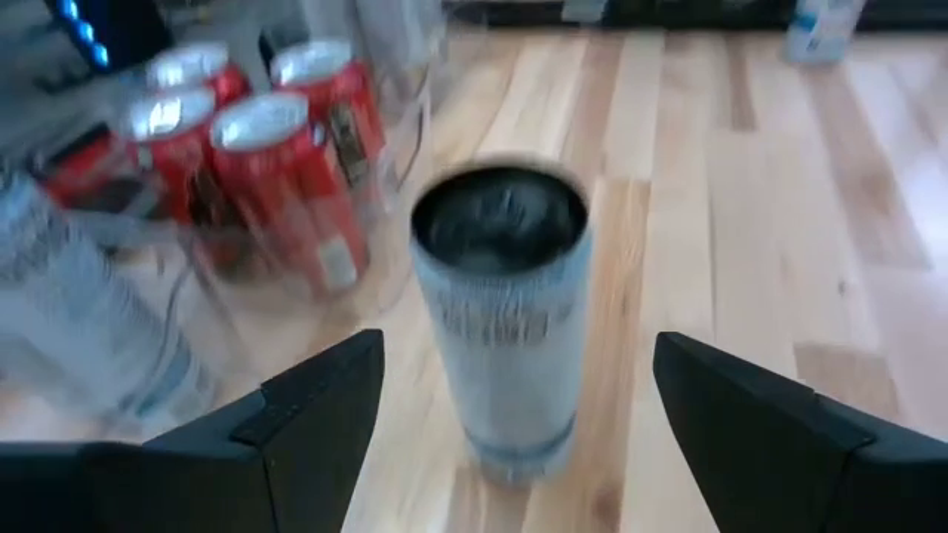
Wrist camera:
[request] After a quarter turn clockwise of the image, which of the silver can at [97, 354] or the red can at [196, 64] lies closer to the left edge?
[reply] the silver can
[request] If a second camera were placed far out along the first camera's view direction, facing back at it, which object would it see as more distant, the red can at [196, 64] or the silver can at [97, 354]?
[reply] the silver can
[request] If the silver can at [97, 354] were put where the red can at [196, 64] is and the red can at [196, 64] where the silver can at [97, 354] is, would the red can at [196, 64] be moving away from the camera?
[reply] no
[request] A horizontal line sweeps up the photo from the bottom edge. Which of the silver can at [97, 354] or the red can at [196, 64] does it touch first?
[reply] the silver can
